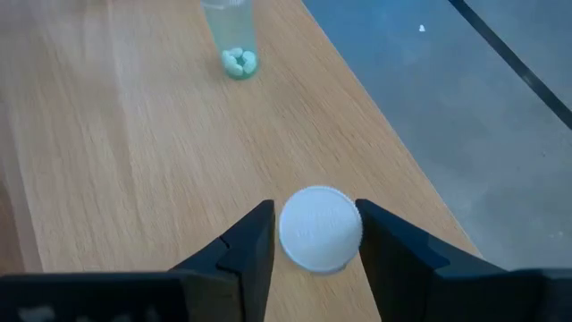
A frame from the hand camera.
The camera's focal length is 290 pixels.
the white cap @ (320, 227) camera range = 3.5in
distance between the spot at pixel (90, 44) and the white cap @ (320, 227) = 7.4in
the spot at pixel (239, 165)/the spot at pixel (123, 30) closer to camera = The spot at pixel (239, 165)
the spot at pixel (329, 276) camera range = 5.5in
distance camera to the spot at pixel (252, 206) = 5.9in
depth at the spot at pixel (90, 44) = 7.1in
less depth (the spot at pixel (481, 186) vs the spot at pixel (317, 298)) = The spot at pixel (317, 298)
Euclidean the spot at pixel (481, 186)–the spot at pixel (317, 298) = 51.1in
